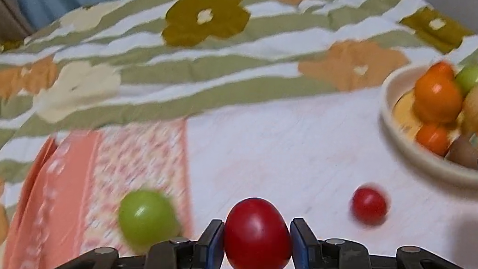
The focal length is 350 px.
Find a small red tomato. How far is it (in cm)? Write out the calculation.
Position in the image: (368, 201)
Opposite edges: (363, 223), (375, 188)
Size in the image = √((375 - 363)² + (223 - 188)²) = 37 px
Real size ≈ 3.1 cm
Depth = focal length · real size / size in the image = 350 · 3.1 / 37 = 29.3 cm
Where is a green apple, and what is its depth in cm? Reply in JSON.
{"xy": [470, 76], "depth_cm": 35.2}
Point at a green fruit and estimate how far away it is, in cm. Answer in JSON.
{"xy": [147, 217], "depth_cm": 25.4}
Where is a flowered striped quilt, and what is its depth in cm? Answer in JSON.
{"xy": [334, 28], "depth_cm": 87.5}
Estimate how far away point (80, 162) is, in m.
0.362
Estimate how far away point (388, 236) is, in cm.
27.4
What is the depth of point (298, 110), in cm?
40.0
